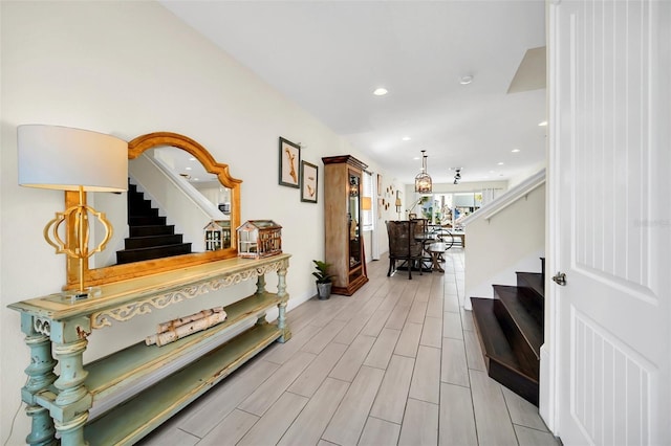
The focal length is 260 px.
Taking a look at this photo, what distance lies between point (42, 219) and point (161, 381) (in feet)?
3.78

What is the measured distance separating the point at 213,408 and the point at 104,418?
21.0 inches

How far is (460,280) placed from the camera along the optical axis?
4719mm

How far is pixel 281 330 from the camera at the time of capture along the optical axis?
94.7 inches

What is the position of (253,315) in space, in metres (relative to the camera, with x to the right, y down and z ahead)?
(-0.67, 0.76, 2.12)

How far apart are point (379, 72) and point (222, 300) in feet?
8.53

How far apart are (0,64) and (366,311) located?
330cm

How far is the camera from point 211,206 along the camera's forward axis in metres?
2.14

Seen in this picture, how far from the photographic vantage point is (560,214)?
1355mm

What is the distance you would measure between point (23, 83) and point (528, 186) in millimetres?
3728

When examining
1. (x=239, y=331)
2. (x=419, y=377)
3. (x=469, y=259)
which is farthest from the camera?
(x=469, y=259)

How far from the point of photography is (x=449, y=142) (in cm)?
511

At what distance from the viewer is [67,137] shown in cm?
106

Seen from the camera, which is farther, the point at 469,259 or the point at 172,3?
the point at 469,259

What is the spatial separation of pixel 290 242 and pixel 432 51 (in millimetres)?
2457

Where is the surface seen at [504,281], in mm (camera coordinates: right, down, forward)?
(1978, 680, 3045)

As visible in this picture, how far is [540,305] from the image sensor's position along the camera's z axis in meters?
2.33

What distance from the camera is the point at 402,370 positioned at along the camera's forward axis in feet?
6.56

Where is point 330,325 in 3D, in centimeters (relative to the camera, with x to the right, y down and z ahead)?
(-5, 110, 280)

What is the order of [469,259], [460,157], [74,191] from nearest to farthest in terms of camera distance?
[74,191], [469,259], [460,157]

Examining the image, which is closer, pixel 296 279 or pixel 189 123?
pixel 189 123

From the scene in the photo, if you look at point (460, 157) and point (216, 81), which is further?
point (460, 157)

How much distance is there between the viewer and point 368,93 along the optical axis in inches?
117
